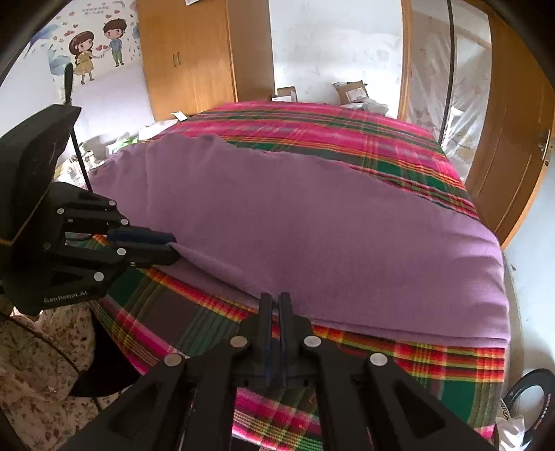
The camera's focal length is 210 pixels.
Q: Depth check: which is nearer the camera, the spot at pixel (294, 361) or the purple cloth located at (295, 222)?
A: The spot at pixel (294, 361)
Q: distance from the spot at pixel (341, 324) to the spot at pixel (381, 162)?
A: Roughly 265 mm
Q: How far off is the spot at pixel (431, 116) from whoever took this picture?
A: Roughly 1180 mm
